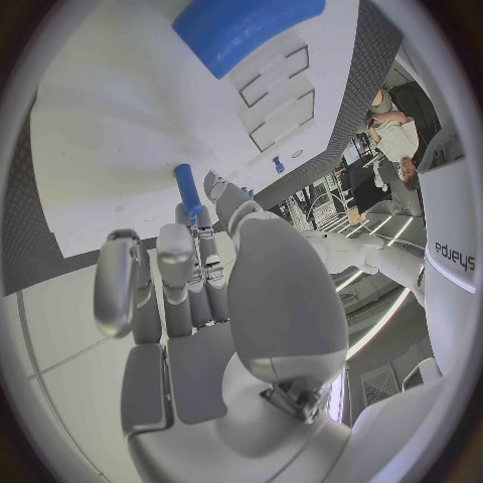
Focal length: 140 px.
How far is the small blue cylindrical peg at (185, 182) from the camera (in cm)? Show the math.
Actual size ~ 4.5 cm
Edges: (180, 164), (195, 214)
Apparent size = sqrt((195 - 180)**2 + (214 - 164)**2) = 52 px
Distance = focal length * actual size / apparent size = 140 * 4.5 / 52 = 12.1 cm
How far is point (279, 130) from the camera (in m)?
0.118
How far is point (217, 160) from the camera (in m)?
0.154
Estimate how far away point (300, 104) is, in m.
0.090
